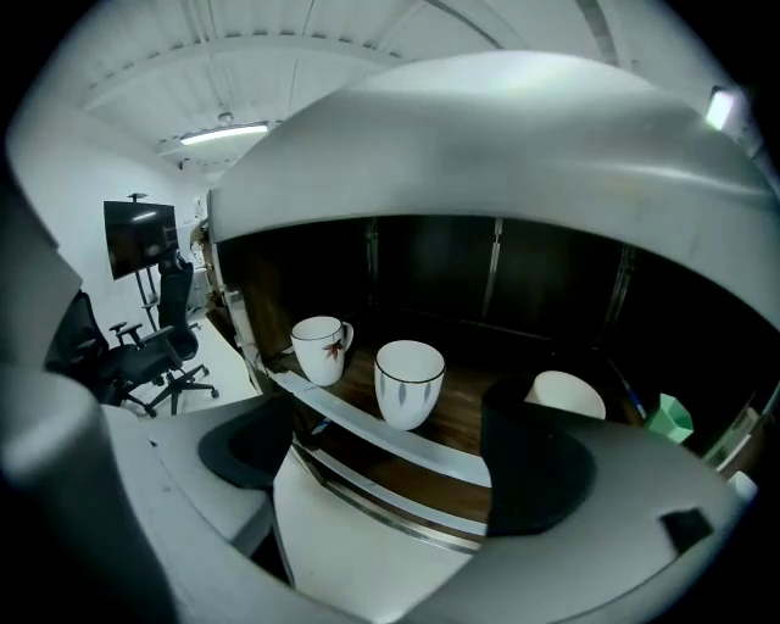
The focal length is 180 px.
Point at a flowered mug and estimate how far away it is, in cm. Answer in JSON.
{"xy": [321, 349], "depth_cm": 23.8}
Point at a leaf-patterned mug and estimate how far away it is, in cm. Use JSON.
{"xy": [408, 383], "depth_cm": 16.8}
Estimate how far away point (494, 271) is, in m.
0.440
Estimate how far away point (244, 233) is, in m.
0.141
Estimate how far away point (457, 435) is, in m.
0.195
